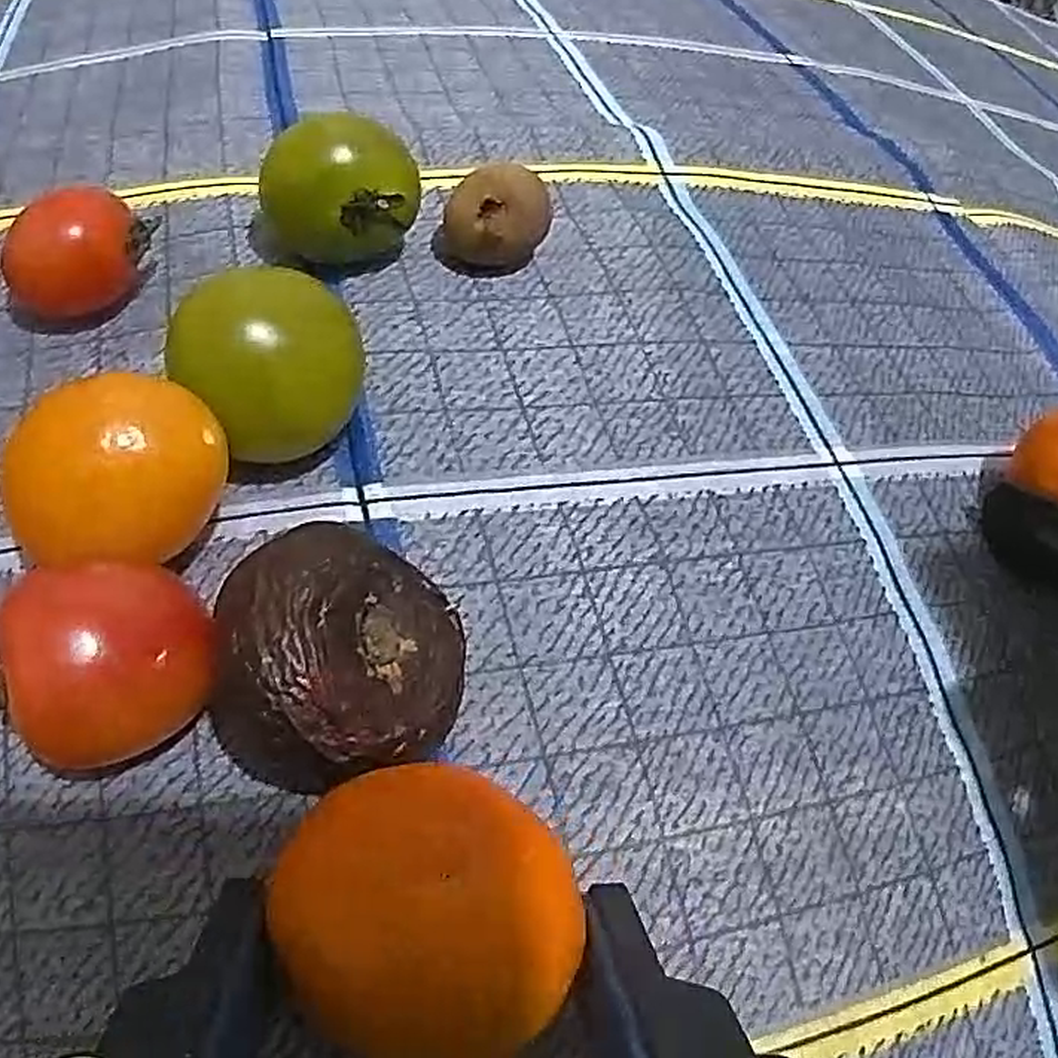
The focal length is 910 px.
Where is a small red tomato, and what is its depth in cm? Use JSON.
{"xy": [72, 252], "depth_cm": 16.9}
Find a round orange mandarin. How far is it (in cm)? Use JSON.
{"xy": [426, 918], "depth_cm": 9.9}
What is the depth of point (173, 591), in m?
0.130
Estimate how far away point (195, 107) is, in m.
0.234
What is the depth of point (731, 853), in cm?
14.1
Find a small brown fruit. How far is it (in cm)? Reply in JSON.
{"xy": [496, 215], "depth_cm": 18.7}
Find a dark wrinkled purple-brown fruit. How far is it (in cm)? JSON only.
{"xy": [340, 653], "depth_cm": 12.3}
